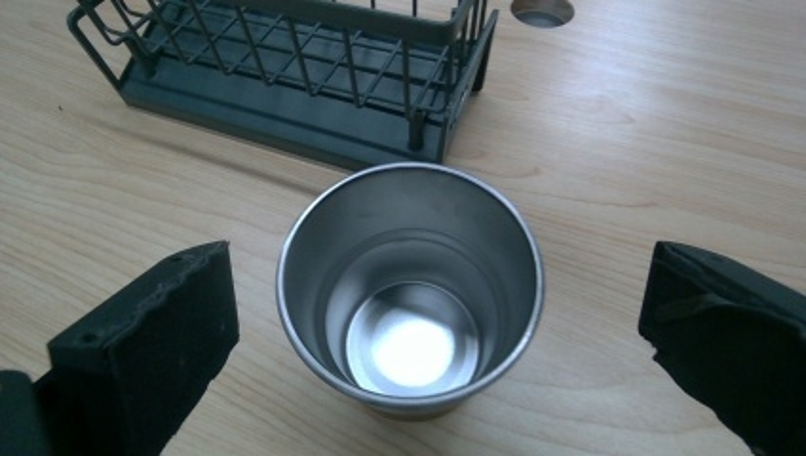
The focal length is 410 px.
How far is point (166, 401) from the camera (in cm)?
6.6
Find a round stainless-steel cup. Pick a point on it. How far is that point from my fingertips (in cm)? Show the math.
Where the fingertips would meet: pixel (434, 251), depth ≈ 11.2 cm
Round stainless-steel cup: pixel (409, 270), depth ≈ 18.5 cm
Ahead = object depth - fingertip depth = 18.5 - 11.2 = 7.3 cm
Right of the fingertips ≈ -0.6 cm
Down from the fingertips ≈ 1.3 cm
Straight-line distance = sqrt(ahead^2 + right^2 + down^2) = sqrt(7.3^2 + (-0.6)^2 + 1.3^2) = 7.4 cm
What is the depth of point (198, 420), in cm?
18.1
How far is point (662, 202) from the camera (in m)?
0.23
